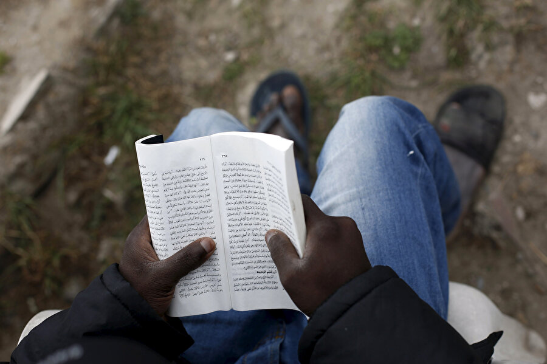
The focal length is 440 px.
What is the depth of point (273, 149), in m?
0.378
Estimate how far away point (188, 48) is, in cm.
103.7
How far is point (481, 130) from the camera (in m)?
0.842
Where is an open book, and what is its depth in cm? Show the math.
Pixel: (223, 214)
Opposite edges: (203, 137), (248, 309)
Size in pixels = sqrt((248 - 203)^2 + (309 - 137)^2) = 178 px
Physical size ≈ 17.1 cm
Depth = focal length * physical size / size in pixels = 440 * 17.1 / 178 = 42.3 cm
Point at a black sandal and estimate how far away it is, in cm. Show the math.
Pixel: (279, 110)
Opposite edges: (267, 76), (306, 168)
Size in pixels = sqrt((306 - 267)^2 + (168 - 76)^2) = 100 px
Physical size ≈ 21.5 cm
Depth = focal length * physical size / size in pixels = 440 * 21.5 / 100 = 94.6 cm
